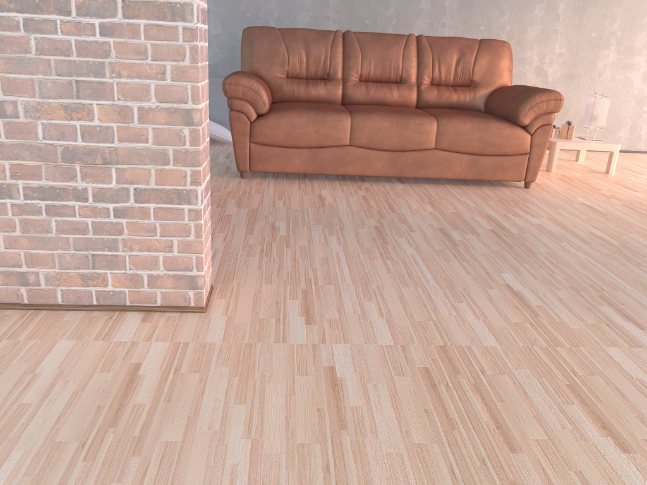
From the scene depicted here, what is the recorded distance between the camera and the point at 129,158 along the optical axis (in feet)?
5.45

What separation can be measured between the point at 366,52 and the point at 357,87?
277mm

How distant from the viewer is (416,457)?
48.7 inches

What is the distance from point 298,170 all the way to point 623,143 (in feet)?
12.1

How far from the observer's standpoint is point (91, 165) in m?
1.66

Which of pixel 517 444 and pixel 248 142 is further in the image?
pixel 248 142

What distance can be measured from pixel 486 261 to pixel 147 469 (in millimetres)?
1711

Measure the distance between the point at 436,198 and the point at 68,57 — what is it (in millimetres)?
2349

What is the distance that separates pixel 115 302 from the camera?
1.81 metres

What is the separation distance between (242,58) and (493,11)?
2.42 metres

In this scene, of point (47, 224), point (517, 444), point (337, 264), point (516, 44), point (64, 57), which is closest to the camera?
point (517, 444)

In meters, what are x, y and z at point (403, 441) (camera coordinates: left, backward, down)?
(-0.18, -1.29, 0.46)

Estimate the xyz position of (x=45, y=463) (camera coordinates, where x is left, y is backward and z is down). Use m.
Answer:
(0.58, -1.17, 0.46)

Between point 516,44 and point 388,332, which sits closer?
point 388,332

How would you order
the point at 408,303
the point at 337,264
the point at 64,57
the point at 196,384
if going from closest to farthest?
the point at 196,384 < the point at 64,57 < the point at 408,303 < the point at 337,264

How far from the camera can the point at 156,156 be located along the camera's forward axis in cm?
167

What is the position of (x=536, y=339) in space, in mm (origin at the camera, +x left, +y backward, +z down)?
(-677, -1785, 309)

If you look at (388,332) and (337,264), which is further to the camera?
(337,264)

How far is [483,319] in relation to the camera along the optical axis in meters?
1.90

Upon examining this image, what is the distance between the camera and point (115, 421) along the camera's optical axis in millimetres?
1302

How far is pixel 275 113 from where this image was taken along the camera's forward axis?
3.55m

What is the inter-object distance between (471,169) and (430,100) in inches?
28.4

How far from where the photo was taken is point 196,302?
1832 mm
